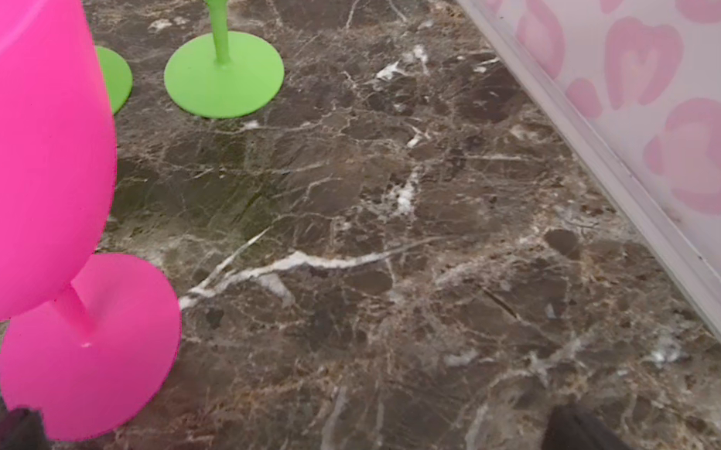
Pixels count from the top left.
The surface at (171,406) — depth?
211 mm

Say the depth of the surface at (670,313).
262 mm

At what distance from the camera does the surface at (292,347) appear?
230 mm

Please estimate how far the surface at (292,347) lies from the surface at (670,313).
170 mm

